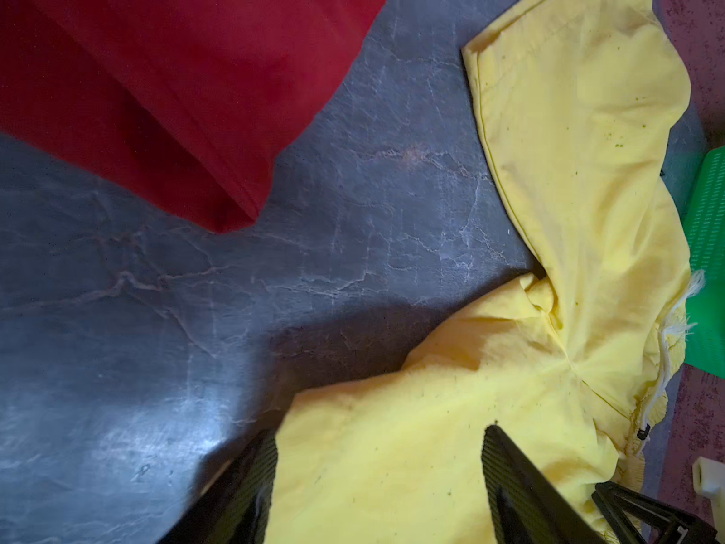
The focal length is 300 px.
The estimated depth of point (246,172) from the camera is 10.8 cm.
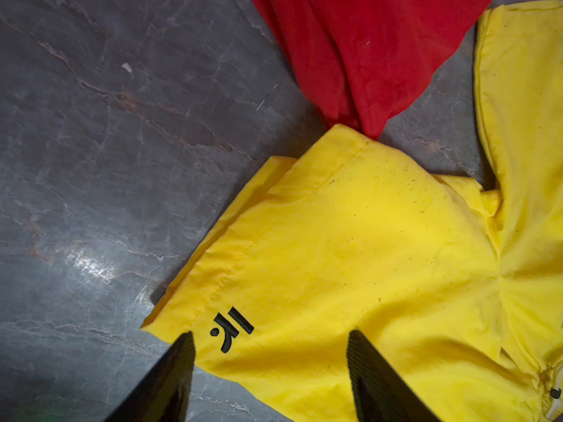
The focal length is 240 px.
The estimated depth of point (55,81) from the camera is 13.1 cm.
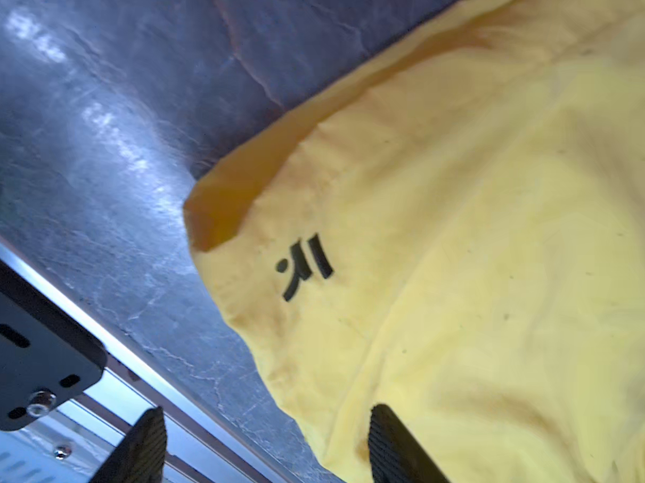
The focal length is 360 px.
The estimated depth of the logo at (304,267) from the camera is 16.6 cm.
